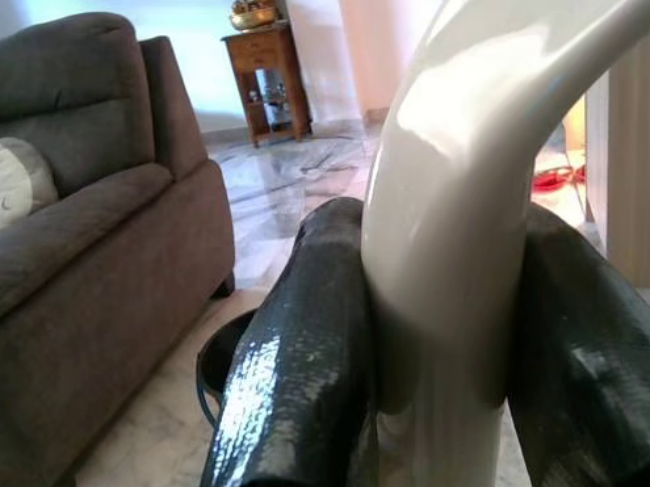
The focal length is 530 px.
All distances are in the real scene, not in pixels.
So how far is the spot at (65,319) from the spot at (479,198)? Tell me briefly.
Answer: About 42.8 inches.
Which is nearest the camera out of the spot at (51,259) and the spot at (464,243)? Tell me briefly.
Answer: It looks like the spot at (464,243) is nearer.
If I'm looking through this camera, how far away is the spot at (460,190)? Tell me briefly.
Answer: The camera is 2.3 inches from the spot at (460,190).
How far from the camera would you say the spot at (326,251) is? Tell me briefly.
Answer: I'd say 2.8 inches.
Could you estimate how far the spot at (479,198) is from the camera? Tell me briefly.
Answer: I'd say 2.3 inches.
